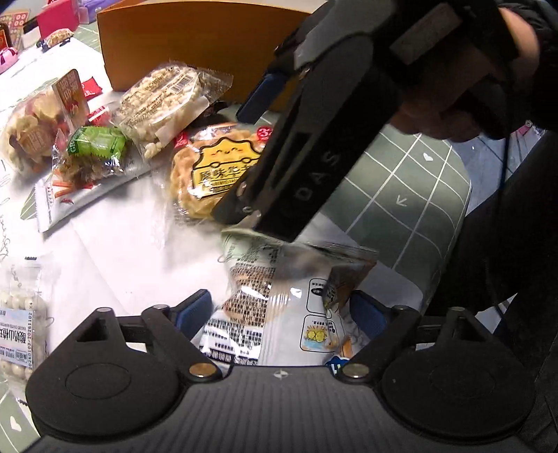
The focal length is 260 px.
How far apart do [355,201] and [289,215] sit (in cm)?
12.8

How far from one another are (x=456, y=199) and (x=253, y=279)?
24.7cm

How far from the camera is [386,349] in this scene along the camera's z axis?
0.220 feet

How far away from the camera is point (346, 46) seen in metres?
0.077

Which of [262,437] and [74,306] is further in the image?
[74,306]

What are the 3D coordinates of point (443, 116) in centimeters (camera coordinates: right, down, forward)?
(8.1, -5.7, 10.1)

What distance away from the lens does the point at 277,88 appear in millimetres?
172

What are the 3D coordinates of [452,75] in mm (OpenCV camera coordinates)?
(69, -63, 73)

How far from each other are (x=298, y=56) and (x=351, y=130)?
70 mm

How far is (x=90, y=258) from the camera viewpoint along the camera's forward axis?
0.500 feet

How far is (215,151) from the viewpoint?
7.03 inches

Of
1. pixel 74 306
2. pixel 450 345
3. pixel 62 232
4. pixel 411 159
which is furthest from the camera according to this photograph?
pixel 411 159

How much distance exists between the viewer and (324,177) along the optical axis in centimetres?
9.2

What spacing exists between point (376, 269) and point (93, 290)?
204mm

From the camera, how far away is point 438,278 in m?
0.197

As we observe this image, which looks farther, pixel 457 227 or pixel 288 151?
pixel 457 227

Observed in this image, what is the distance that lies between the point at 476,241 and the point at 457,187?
7.2cm

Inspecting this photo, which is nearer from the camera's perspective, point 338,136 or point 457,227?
point 338,136

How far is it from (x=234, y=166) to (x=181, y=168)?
38 mm

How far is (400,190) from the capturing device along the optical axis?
0.231m

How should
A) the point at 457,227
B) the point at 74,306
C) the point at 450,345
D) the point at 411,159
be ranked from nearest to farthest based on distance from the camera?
the point at 450,345, the point at 74,306, the point at 457,227, the point at 411,159

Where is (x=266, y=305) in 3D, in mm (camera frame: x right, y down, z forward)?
(-6, 34, 119)

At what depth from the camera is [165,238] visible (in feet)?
0.561
